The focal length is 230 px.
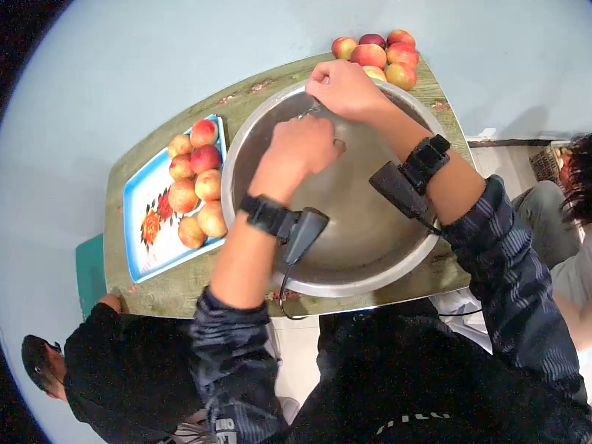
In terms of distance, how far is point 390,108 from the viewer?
0.233m

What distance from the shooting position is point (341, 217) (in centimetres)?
36.5

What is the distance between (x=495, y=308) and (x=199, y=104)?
78.8 centimetres

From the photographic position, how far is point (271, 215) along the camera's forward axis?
247 millimetres

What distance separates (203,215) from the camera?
0.425 m

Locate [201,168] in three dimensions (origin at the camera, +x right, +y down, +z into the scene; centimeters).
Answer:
(-21.3, -11.9, 46.7)

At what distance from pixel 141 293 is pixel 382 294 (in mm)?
645

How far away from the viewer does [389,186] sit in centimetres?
23.9

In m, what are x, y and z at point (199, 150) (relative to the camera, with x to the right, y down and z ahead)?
(-0.222, -0.160, 0.466)

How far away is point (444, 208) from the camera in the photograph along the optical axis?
0.209 meters

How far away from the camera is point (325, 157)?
0.895ft

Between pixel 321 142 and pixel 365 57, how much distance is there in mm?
292

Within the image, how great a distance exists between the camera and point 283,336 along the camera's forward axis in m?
1.155

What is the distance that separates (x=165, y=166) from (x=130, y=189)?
15.6 centimetres

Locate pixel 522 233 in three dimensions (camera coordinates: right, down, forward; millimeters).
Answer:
(244, 8, 155)

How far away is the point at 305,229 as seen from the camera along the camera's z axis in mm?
257

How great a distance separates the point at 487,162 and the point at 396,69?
1017mm

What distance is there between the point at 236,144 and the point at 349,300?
0.327 m
